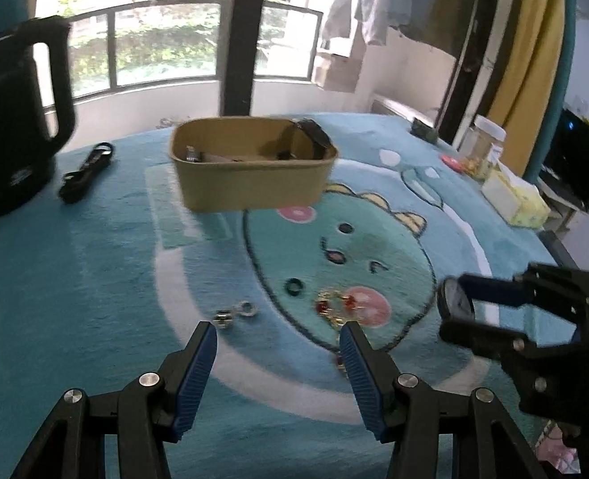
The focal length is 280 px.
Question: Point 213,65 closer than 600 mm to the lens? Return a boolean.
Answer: false

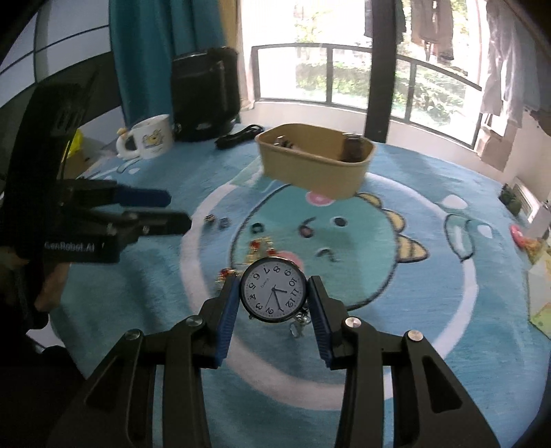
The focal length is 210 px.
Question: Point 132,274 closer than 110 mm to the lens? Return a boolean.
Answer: false

